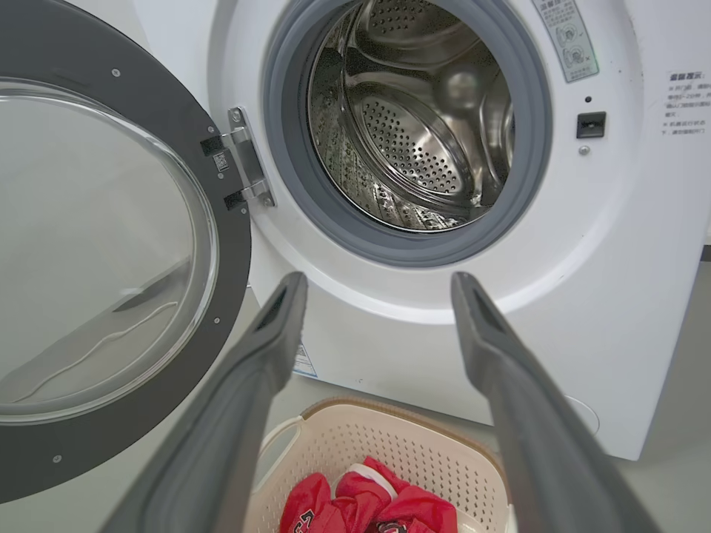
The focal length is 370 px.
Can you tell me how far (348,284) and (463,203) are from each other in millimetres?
379

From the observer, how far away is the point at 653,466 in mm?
496

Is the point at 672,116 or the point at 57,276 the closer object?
the point at 672,116

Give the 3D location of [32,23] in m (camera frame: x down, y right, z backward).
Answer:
(-0.227, -0.302, -0.333)

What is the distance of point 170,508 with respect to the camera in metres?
0.054

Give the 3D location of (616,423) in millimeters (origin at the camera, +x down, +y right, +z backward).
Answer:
(206, 342, -459)

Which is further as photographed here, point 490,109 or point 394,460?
point 490,109

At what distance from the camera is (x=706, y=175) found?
10.87 inches

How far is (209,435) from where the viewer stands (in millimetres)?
65

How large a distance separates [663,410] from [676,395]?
0.046m

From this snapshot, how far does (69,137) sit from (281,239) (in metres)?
0.285

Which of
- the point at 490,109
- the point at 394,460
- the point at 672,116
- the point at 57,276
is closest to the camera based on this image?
the point at 672,116

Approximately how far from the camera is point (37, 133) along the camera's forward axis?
0.354 metres

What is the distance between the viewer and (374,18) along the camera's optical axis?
70.6cm

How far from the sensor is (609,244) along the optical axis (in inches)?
13.47

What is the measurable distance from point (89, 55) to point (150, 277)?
244 millimetres

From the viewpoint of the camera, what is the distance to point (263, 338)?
0.284 ft

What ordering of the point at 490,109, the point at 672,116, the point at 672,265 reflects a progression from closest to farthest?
the point at 672,116 → the point at 672,265 → the point at 490,109

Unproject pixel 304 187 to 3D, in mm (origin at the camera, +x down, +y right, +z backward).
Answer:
(-111, -73, -513)

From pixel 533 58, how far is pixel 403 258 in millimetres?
269

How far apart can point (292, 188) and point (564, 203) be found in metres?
0.343

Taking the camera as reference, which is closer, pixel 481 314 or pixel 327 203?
pixel 481 314

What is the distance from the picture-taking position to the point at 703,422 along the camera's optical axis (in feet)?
1.726
